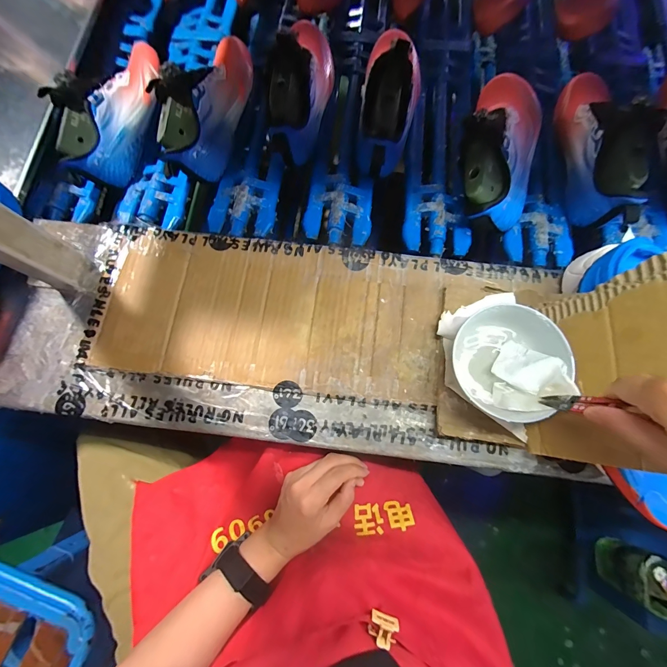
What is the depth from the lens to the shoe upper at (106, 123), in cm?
46.8
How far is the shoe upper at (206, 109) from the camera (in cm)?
45.7
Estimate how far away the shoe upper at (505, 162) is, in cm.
43.5
